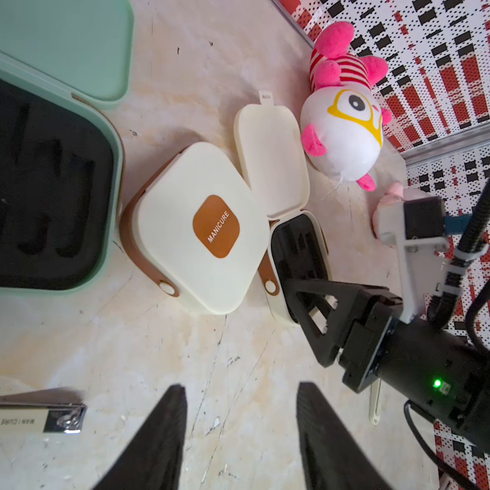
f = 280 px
relative position of the lid at x=273, y=162 wrt fingertips in gripper coords
Use centimetres. Just the number. Use signs: + is right and up and forward. [+3.8, +2.4, +24.8]
how far is the cream rounded-square hinged case at x=194, y=227 in front of gripper along the direction its pointing
Use centimetres. Just the number. 11.3
Given the wrist camera frame, should the end effector be moved up or down to point directly at the cream rounded-square hinged case at x=194, y=227? up
Is the gripper to the left of the mint green case at x=58, y=48 in the image? no
Looking at the image, is the cream rounded-square hinged case at x=194, y=227 situated on the gripper's left or right? left
